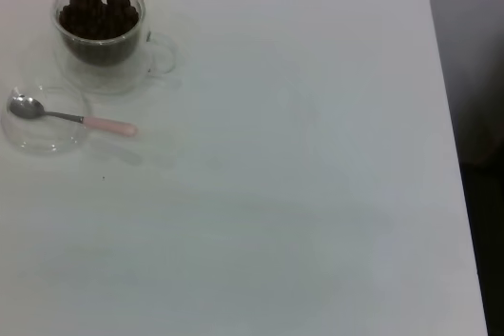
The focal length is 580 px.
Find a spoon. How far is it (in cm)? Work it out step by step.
Pixel: (25, 107)
Edge pixels: (8, 103), (135, 135)
Size in the image = sqrt((135 - 8)^2 + (135 - 103)^2) = 131 px
Real size: about 12.9 cm
Distance from the camera = focal length * real size / size in the image = 580 * 12.9 / 131 = 57.1 cm
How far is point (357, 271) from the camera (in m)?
0.514
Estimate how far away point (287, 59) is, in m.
0.631
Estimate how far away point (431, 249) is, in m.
0.528
